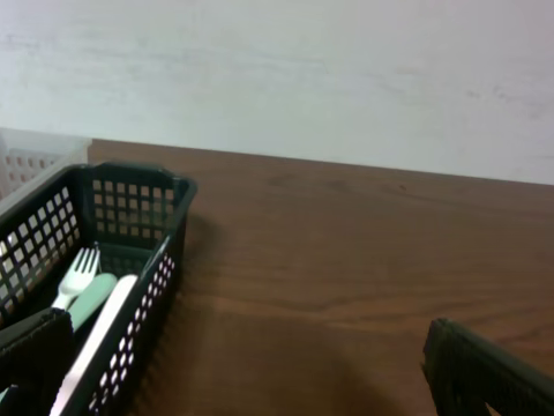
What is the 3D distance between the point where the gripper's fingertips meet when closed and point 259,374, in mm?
202

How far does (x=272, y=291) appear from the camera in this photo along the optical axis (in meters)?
0.353

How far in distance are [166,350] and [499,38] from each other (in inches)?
22.26

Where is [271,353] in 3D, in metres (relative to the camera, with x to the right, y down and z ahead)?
(-0.005, 0.114, 0.294)

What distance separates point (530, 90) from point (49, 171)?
2.065 ft

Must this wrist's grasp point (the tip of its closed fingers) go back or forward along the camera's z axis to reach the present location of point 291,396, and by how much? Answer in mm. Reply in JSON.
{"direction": "forward", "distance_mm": 171}

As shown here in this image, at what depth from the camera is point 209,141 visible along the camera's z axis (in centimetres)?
60.5

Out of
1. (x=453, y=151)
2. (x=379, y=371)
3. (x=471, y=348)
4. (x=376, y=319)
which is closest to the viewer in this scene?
(x=471, y=348)

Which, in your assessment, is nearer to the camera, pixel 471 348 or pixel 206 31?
pixel 471 348

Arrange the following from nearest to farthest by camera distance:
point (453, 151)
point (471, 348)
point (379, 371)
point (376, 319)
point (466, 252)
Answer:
point (471, 348), point (379, 371), point (376, 319), point (466, 252), point (453, 151)

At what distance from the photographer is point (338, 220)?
1.557 ft

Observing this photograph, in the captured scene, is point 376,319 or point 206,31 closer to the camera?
point 376,319

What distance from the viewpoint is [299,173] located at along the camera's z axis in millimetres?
578

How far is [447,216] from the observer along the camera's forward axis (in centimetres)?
51.4

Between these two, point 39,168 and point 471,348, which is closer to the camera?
point 471,348

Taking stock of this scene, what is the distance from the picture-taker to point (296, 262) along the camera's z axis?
394mm

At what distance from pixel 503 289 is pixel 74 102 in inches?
24.83

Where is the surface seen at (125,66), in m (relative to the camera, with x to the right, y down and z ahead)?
(-0.228, -0.212, 0.542)

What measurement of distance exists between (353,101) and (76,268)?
0.439 meters

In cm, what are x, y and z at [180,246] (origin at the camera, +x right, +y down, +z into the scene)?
(-8.9, 3.5, 33.8)

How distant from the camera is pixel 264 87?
1.832ft

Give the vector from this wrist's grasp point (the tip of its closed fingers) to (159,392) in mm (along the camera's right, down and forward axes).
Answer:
(-73, 93, 159)

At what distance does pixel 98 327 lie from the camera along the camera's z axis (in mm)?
279

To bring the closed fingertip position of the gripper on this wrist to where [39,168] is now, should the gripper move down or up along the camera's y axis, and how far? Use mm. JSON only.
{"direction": "up", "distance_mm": 78}

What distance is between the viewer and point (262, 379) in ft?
0.897

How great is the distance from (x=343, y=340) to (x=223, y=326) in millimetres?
100

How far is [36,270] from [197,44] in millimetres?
377
